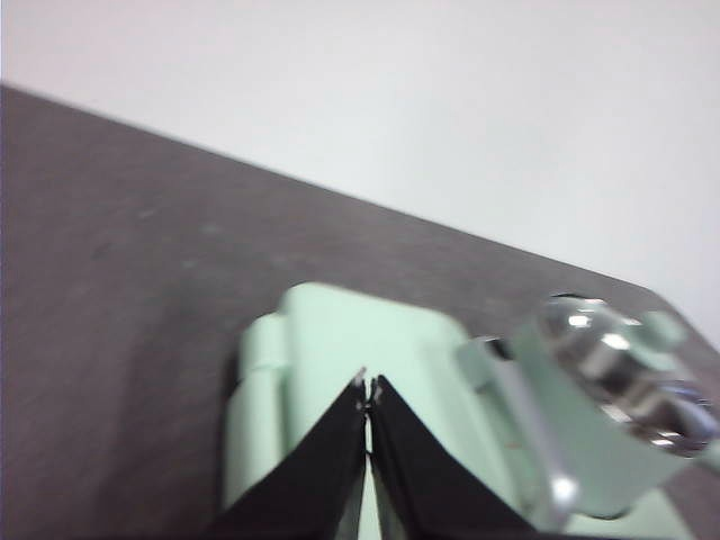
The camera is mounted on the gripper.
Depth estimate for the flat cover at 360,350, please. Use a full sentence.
The flat cover at 360,350 is at a depth of 36.0 cm.
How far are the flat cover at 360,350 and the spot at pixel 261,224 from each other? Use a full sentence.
The flat cover at 360,350 and the spot at pixel 261,224 are 30.1 cm apart.
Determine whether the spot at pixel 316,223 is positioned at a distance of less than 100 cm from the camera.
yes
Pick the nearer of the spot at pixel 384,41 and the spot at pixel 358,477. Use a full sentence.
The spot at pixel 384,41 and the spot at pixel 358,477 differ in depth, and the closer of them is the spot at pixel 358,477.
